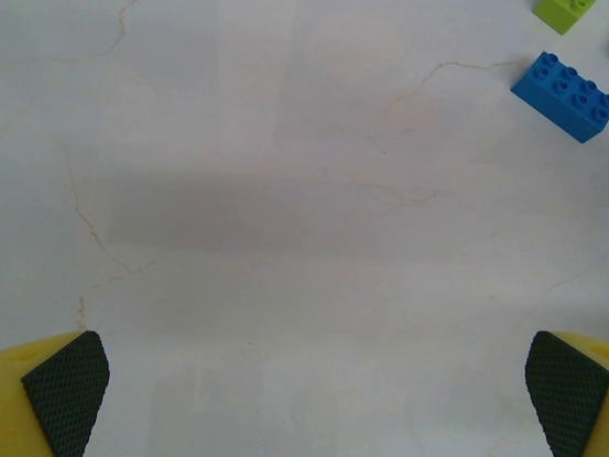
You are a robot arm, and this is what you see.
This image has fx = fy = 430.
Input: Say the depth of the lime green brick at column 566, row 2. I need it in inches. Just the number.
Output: 13.1
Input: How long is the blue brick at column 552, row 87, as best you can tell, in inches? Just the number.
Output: 2.5
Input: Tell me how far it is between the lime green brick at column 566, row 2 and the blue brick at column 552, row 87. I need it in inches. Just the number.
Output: 3.6
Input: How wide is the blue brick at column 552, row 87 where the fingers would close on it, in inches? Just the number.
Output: 1.4
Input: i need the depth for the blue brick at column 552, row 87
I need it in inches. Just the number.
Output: 11.6
